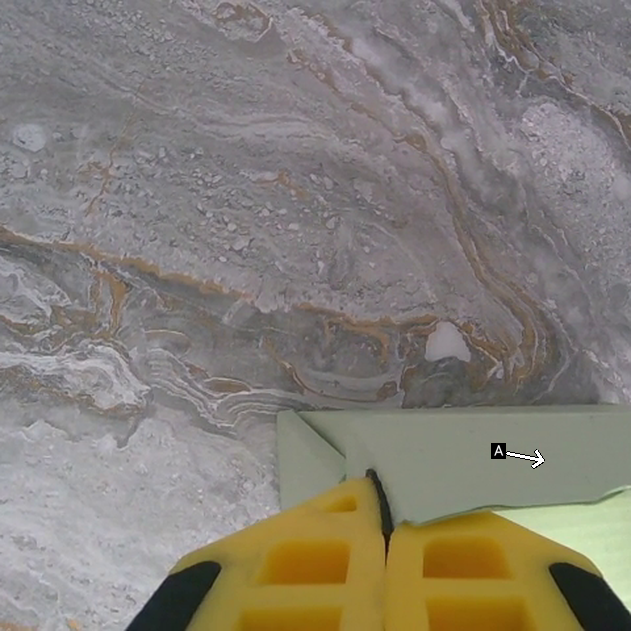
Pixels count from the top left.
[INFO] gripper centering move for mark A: 0.027 m right, 0.012 m up
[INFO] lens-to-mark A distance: 0.088 m
